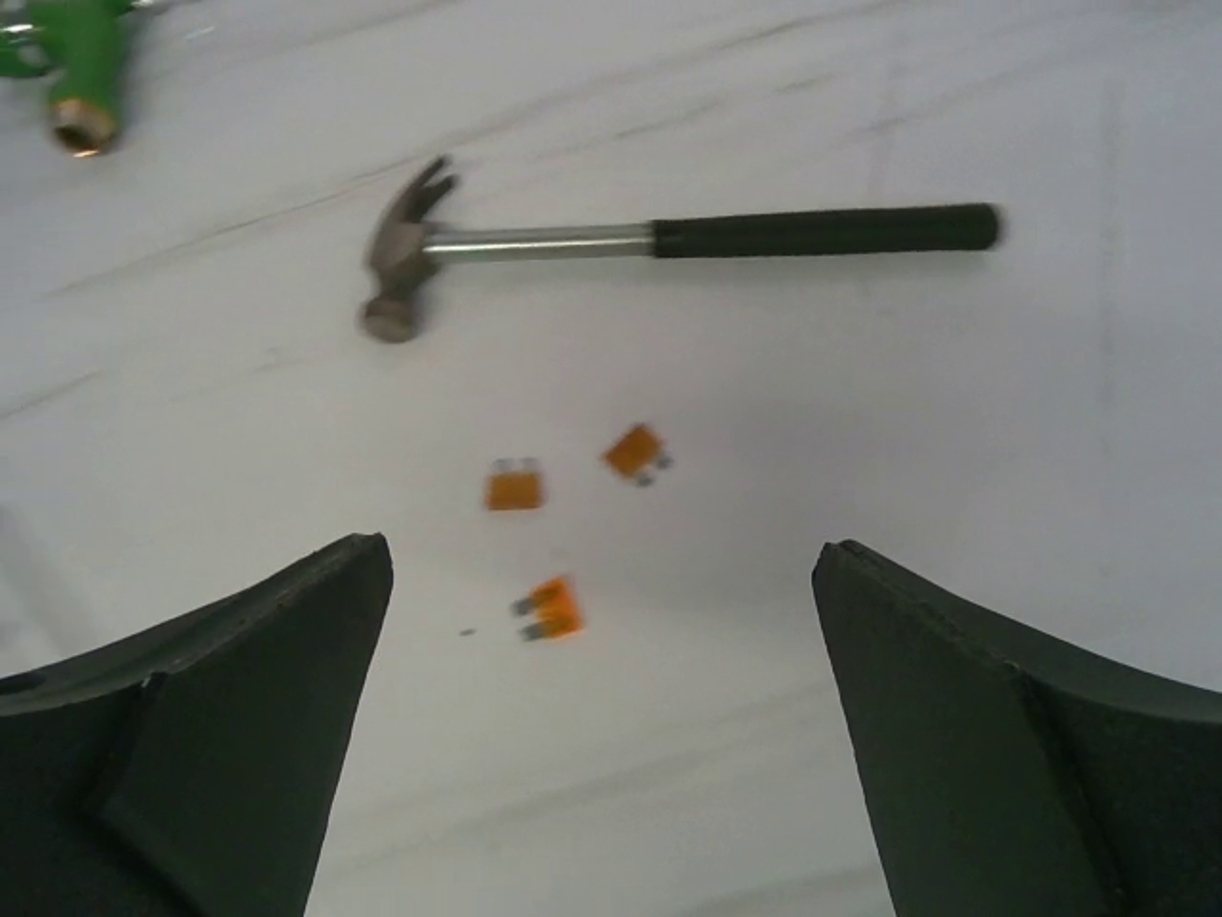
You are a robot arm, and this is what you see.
I'd like to know the width of the orange fuse at (x=638, y=457). In centimeters, please. It's about 1.9 cm across.
Judging from the image, how far is the orange fuse at (x=638, y=457) from the hammer at (x=409, y=249), in centimeters? Roughly 12.1 cm in a straight line.
Camera distance of the orange fuse at (x=638, y=457), in centimeters? Depth: 27.0 cm.
